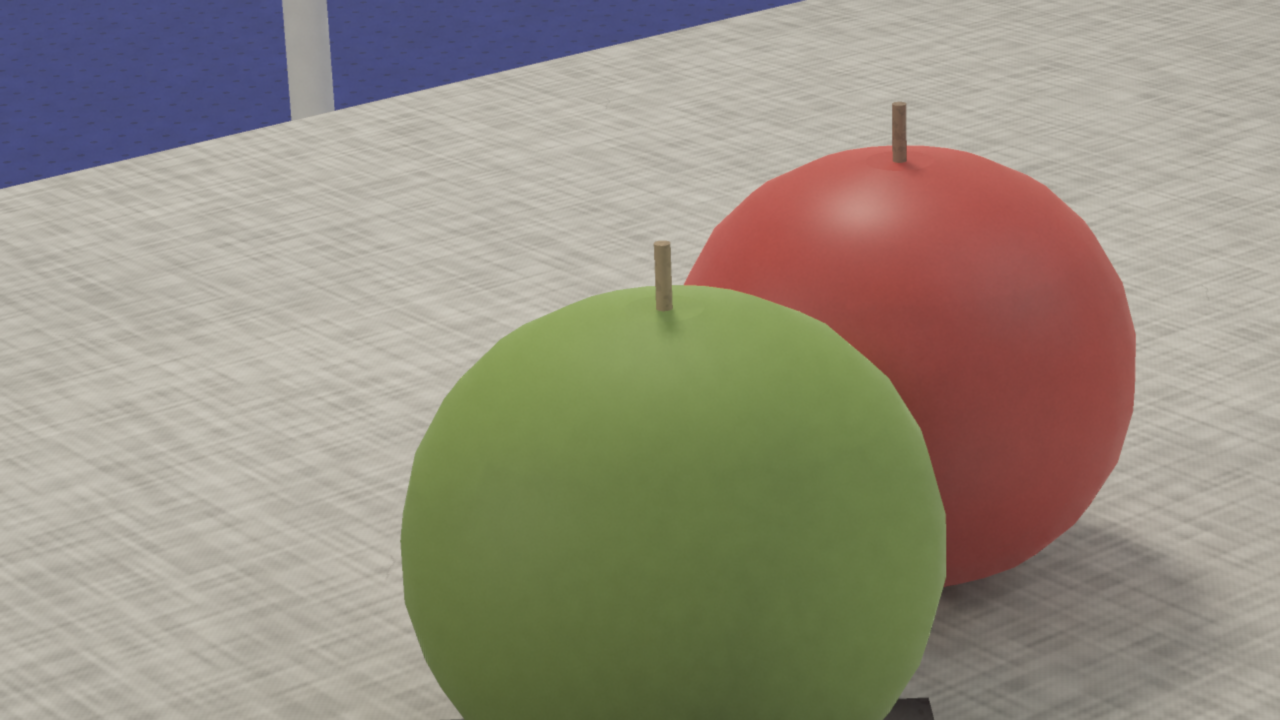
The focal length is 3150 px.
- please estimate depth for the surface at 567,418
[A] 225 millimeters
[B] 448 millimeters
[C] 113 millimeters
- [B] 448 millimeters
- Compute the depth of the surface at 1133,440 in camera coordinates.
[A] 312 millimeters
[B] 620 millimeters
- [B] 620 millimeters
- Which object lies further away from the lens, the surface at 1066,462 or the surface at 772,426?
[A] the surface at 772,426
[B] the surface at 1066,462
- [B] the surface at 1066,462
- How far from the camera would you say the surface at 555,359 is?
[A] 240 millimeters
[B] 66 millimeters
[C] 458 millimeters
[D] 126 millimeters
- [C] 458 millimeters
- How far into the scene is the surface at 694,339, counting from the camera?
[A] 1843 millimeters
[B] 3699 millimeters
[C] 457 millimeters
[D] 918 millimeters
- [C] 457 millimeters
